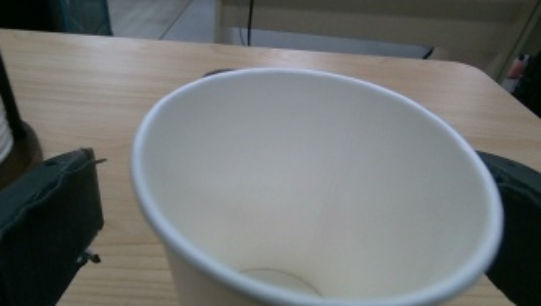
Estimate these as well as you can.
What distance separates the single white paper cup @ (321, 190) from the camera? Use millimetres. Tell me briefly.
The single white paper cup @ (321, 190) appears at a camera distance of 125 mm.
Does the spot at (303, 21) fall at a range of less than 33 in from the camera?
No
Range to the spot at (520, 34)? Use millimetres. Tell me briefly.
The spot at (520, 34) lies at roughly 1422 mm from the camera.
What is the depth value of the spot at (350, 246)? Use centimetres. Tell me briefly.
From the lens, the spot at (350, 246) is about 12.4 cm away.
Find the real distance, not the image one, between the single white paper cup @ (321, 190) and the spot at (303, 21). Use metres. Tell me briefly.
From the single white paper cup @ (321, 190) to the spot at (303, 21) it is 1.379 m.
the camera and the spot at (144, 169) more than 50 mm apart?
Yes
